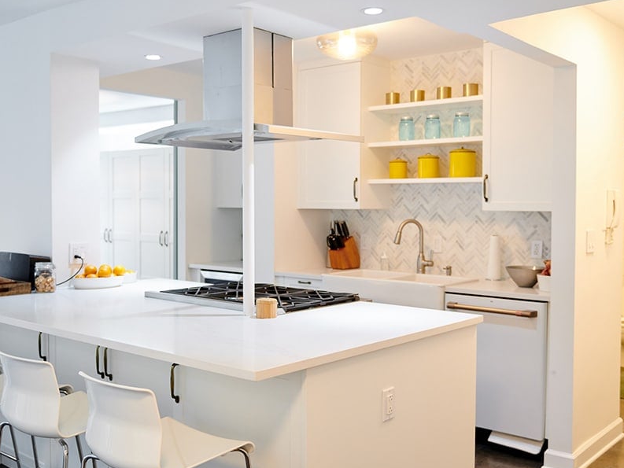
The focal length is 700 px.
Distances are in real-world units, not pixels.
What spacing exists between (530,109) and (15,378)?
10.0 ft

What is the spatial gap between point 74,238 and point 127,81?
5.90 ft

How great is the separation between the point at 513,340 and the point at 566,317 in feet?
1.11

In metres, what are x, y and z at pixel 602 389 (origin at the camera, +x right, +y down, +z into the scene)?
(1.65, 0.89, 4.01)

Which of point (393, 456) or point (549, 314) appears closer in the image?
point (393, 456)

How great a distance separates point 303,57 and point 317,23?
6.13ft

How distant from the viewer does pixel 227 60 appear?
3.14 m

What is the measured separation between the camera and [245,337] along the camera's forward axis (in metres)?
2.43

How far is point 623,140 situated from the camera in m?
4.19

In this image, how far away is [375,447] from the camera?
93.1 inches

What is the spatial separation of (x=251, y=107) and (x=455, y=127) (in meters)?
2.00

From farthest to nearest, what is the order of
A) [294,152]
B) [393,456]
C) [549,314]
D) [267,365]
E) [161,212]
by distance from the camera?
[161,212] → [294,152] → [549,314] → [393,456] → [267,365]

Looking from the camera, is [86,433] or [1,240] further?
[1,240]

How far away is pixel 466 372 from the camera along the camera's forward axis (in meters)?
2.84

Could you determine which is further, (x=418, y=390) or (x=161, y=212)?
(x=161, y=212)

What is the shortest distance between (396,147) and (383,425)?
290cm

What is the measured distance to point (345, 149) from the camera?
4849 mm

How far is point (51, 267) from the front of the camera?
3628 mm

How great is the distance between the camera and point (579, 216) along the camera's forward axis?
3665mm

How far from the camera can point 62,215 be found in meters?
3.81

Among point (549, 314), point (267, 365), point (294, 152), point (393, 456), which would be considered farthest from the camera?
point (294, 152)

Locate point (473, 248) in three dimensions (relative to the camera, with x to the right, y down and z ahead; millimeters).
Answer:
(1088, 101, 4725)

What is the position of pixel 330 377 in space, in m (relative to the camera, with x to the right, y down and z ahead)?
(0.06, 0.45, 2.18)
